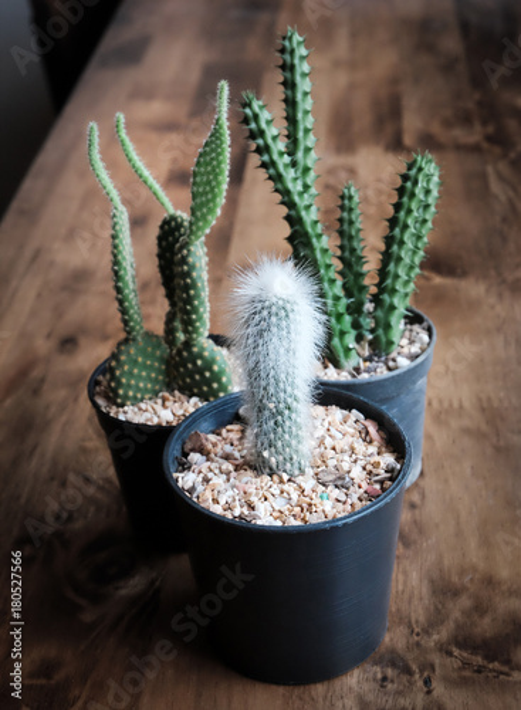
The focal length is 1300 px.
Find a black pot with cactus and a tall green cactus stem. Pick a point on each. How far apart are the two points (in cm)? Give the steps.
Black pot with cactus: pixel (182, 328), depth: about 47.2 cm
Tall green cactus stem: pixel (190, 260), depth: about 45.6 cm
Gap across the image: about 2.4 cm
Depth gap = 47.2 - 45.6 = 1.6 cm
Distance = sqrt(gap across the image^2 + depth gap^2) = sqrt(2.4^2 + 1.6^2) = 2.9 cm
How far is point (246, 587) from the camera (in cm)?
40.6
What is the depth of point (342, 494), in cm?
41.6
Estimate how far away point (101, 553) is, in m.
0.485
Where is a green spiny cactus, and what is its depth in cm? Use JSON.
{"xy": [300, 186], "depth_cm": 46.8}
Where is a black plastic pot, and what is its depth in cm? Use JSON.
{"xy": [293, 570], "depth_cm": 39.9}
